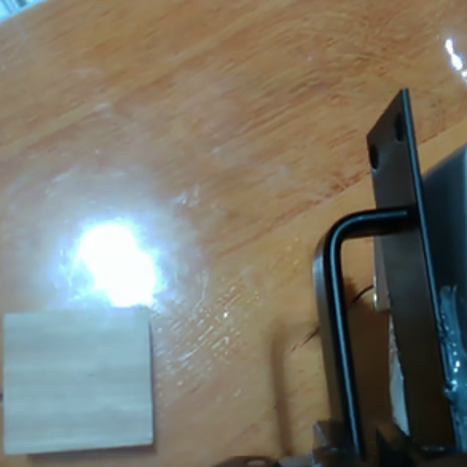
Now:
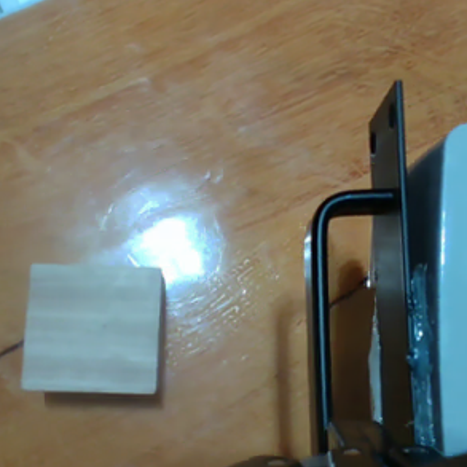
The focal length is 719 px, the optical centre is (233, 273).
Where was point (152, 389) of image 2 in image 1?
[148, 439]
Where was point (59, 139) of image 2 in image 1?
[21, 174]
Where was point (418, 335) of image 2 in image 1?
[455, 366]
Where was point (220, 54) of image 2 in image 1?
[186, 73]
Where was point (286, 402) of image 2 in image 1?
[287, 434]
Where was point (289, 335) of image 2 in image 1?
[284, 363]
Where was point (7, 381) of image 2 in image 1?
out of view
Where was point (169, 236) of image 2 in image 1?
[149, 269]
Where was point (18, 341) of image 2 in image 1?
out of view
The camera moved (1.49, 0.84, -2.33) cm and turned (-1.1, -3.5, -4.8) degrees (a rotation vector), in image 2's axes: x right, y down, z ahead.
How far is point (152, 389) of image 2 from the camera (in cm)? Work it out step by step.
Match in image 1: (148, 439)
Lens distortion: small
Without the rotation = (148, 439) rotated by (1.1, 3.5, 4.8) degrees = (180, 418)
Shift in y = 418 - 389 = 29 px
Pixels from centre = 418 - 273 = 145 px
Depth = (focal length * move down - pixels from centre * move ahead) / shift = (719 * 0.84 - 145 * (-2.33)) / 29 = (603.96 - (-337.85)) / 29 = 941.81 / 29 = 32.5 cm
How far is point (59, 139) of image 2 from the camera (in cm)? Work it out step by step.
Match in image 1: (21, 174)
Lens distortion: small
Without the rotation = (21, 174) rotated by (1.1, 3.5, 4.8) degrees = (77, 146)
Shift in x = 77 - 59 = 18 px
Pixels from centre = 77 - 233 = -156 px
Depth = (focal length * move right - pixels from centre * move ahead) / shift = (719 * 1.49 - (-156) * (-2.33)) / 18 = (1071.31 - 363.48) / 18 = 707.83 / 18 = 39.3 cm
